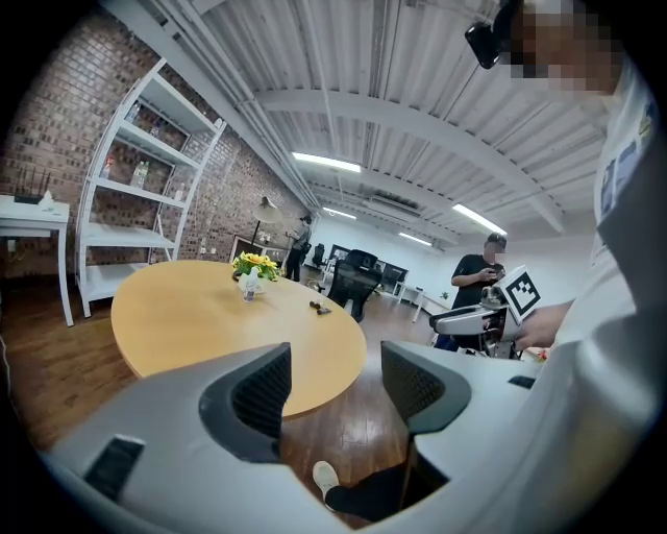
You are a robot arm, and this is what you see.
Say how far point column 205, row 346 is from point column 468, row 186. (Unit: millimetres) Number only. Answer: 3687
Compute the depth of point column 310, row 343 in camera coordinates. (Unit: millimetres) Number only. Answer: 476
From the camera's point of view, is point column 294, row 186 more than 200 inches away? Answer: no
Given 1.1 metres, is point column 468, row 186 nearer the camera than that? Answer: no
